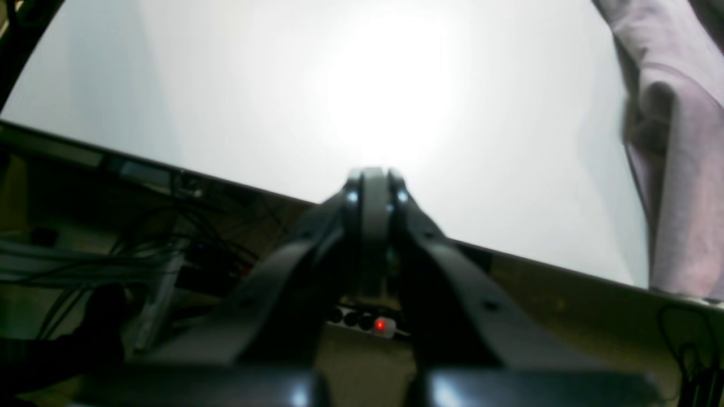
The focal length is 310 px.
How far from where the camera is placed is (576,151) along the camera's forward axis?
219 millimetres

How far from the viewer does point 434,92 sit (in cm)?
23.5

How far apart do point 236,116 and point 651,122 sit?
1.005ft

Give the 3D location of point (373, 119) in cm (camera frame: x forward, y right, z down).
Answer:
(23.1, 0.4, -6.5)

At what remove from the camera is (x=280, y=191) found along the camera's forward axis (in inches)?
8.59

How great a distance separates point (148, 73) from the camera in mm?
248

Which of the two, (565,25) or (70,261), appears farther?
(70,261)

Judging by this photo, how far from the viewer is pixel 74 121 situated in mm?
237

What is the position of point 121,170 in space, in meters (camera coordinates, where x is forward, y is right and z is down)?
(0.646, -0.523, -0.077)

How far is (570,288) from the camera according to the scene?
890 millimetres

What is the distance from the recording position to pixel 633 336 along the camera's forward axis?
0.850 m

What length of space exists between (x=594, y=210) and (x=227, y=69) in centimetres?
29.3

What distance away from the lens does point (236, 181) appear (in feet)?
0.727

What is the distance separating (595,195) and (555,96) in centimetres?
8.0

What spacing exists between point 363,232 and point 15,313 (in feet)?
4.401

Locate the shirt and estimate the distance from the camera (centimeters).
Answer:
(678,169), 20.3 centimeters

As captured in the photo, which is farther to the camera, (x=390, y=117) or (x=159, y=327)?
(x=159, y=327)

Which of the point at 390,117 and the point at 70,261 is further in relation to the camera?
the point at 70,261
